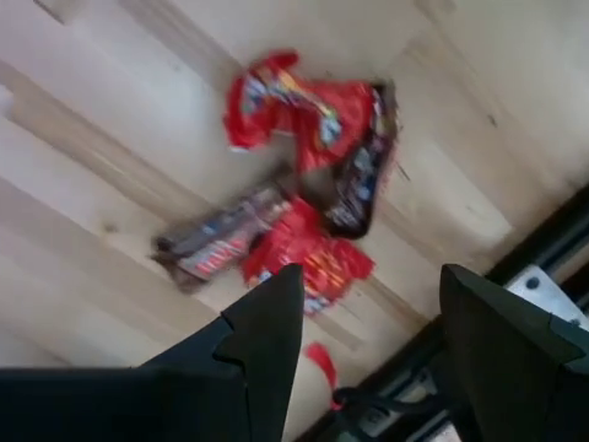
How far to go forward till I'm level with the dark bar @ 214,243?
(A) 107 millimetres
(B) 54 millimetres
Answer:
A
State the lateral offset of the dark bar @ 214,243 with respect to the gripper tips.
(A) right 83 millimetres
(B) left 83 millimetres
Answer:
B
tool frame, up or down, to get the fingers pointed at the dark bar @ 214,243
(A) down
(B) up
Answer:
A
